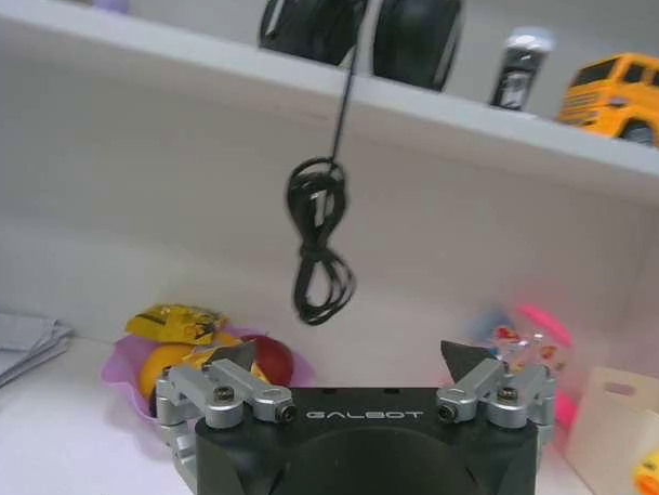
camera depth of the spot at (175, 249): 54 cm.
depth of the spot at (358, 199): 54 cm.
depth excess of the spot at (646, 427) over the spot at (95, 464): 5 cm.
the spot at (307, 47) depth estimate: 30 cm.
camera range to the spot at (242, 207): 53 cm.
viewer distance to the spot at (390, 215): 54 cm.
